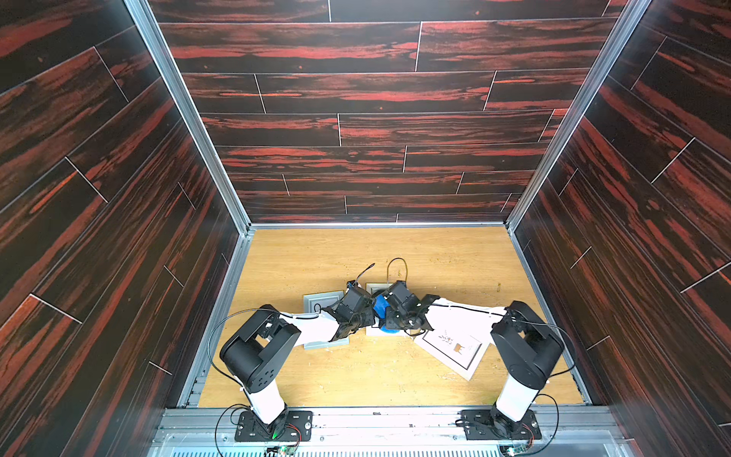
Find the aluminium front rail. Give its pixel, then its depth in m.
(333, 430), 0.748 m
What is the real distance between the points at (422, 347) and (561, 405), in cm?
41.7
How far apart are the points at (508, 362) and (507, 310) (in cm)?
9.1
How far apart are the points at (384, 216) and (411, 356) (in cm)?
62.2
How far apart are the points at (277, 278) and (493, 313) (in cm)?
79.1
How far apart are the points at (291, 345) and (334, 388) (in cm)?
39.9
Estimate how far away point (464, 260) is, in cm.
111.4
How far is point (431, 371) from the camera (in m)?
0.853
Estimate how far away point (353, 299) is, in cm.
74.1
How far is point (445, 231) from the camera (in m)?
1.214
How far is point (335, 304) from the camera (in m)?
0.761
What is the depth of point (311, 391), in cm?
81.3
